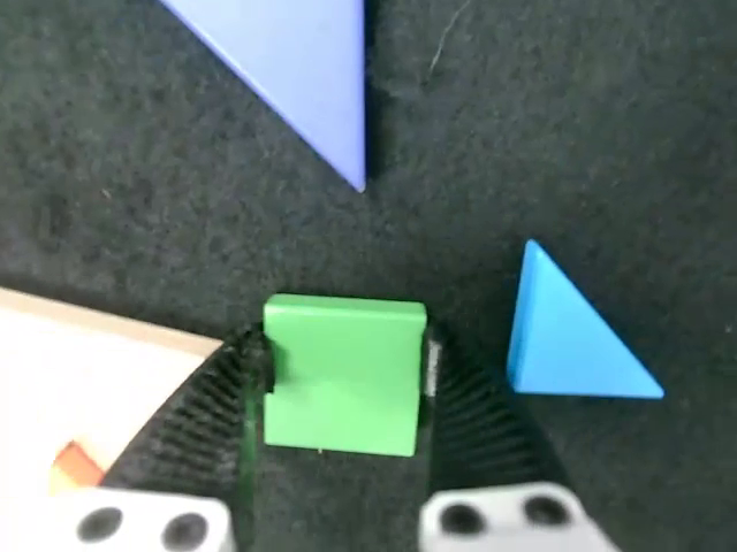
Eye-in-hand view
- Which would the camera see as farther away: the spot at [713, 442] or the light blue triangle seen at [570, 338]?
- the spot at [713, 442]
